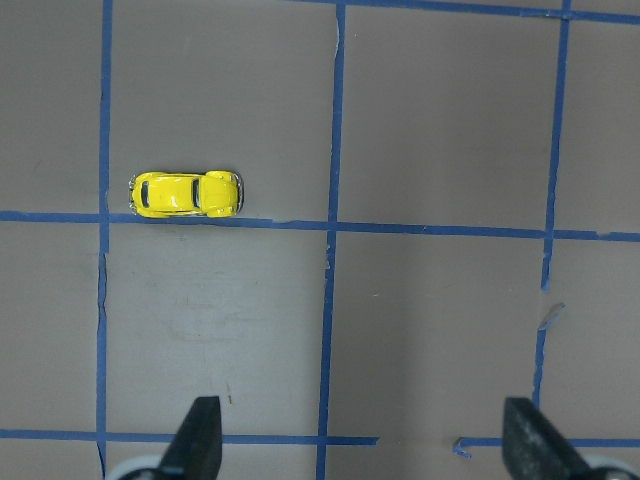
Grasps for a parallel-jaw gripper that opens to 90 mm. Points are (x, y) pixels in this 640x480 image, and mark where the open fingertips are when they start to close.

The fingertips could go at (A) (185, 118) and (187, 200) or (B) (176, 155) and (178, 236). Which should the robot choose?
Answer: B

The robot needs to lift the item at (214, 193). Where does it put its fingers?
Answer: [[187, 164], [189, 224]]

